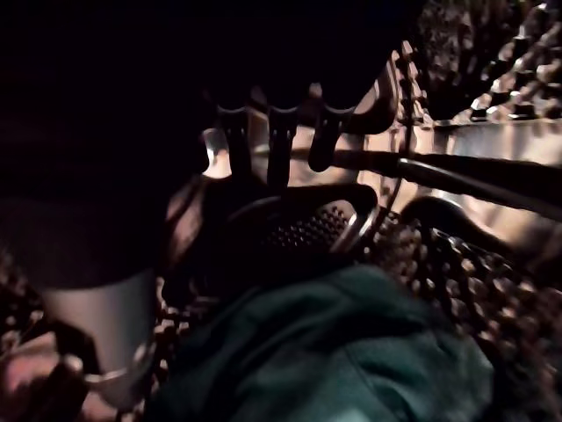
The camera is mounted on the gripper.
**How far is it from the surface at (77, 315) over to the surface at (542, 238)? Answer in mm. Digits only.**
220

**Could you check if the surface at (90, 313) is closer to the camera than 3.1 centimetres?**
no

